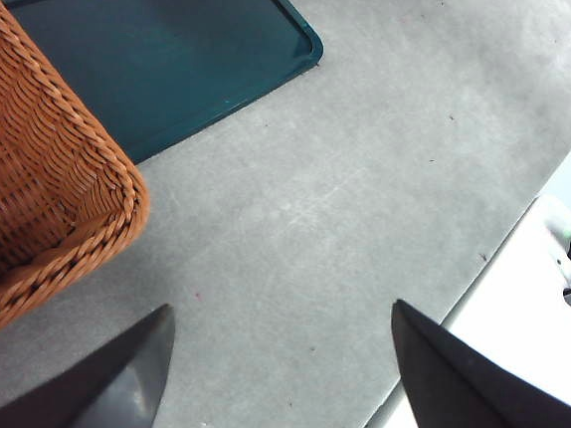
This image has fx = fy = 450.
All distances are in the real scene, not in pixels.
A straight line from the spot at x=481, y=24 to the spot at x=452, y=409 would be 63.6 cm long.
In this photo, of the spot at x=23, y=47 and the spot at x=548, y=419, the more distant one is the spot at x=23, y=47.
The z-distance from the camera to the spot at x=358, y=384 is 33.7 cm.
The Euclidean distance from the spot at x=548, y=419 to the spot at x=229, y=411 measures 25.5 cm.
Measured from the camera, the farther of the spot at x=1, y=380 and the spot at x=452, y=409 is the spot at x=1, y=380.
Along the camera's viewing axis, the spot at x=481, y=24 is 60.4 cm out.
